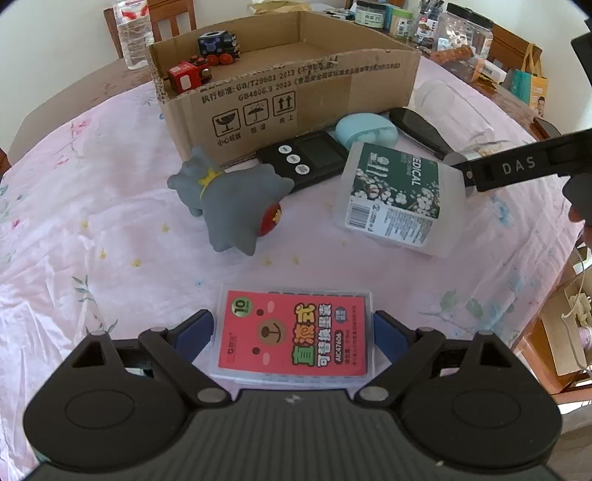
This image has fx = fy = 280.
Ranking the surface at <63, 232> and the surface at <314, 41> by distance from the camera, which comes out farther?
The surface at <314, 41>
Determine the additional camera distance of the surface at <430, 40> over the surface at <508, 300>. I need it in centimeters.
28.6 cm
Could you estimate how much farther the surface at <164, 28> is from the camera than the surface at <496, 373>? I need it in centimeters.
75.4 cm
